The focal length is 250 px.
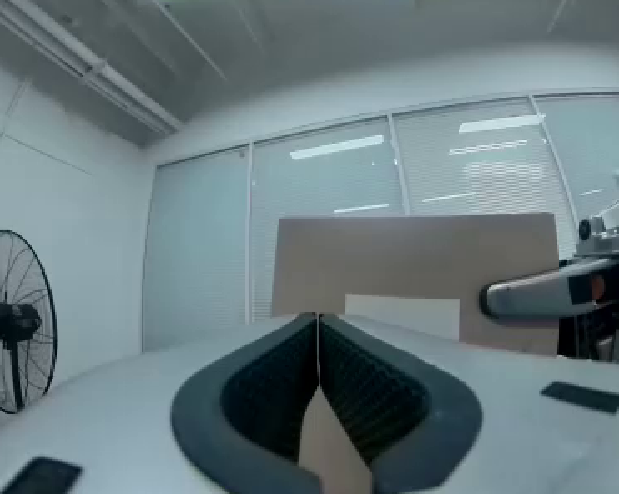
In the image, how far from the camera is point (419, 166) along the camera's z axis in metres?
1.546

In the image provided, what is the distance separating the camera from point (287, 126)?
6.137 feet

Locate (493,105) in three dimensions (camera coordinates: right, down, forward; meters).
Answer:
(1.385, -0.990, 1.410)

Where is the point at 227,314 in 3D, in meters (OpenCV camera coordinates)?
(-0.591, 0.504, 1.828)

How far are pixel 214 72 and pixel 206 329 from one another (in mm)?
2558

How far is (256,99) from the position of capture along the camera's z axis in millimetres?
2014

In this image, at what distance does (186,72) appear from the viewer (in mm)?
2190

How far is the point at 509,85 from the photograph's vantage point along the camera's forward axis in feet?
4.477

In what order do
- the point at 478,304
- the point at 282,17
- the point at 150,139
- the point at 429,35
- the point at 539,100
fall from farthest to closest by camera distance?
the point at 150,139 > the point at 282,17 > the point at 429,35 > the point at 539,100 > the point at 478,304

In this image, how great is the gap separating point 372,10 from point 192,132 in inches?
87.51

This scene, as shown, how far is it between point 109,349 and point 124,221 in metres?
1.181

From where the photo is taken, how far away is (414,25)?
1.632 meters

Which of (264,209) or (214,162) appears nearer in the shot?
(264,209)

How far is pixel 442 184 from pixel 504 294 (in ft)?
5.238

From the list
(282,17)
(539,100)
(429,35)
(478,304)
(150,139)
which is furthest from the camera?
(150,139)

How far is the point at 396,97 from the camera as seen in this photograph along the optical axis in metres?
1.629

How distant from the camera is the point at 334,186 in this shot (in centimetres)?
170.3

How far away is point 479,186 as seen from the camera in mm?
1418

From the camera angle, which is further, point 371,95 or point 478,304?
point 371,95

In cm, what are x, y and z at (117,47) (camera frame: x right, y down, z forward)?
(-195.2, -183.6, 162.7)

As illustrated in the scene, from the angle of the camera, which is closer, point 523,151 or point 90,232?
point 523,151

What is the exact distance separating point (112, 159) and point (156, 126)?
552 millimetres

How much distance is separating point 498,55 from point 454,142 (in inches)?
40.33
